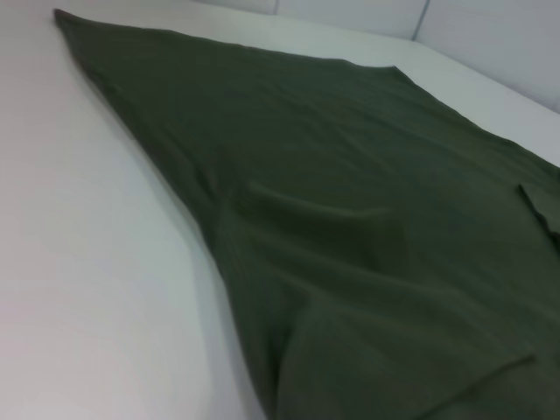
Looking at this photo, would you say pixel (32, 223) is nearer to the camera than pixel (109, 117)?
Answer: Yes.
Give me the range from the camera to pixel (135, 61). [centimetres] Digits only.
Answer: 56.2
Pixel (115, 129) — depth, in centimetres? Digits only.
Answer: 41.6
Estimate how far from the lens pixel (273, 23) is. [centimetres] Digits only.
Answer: 94.2
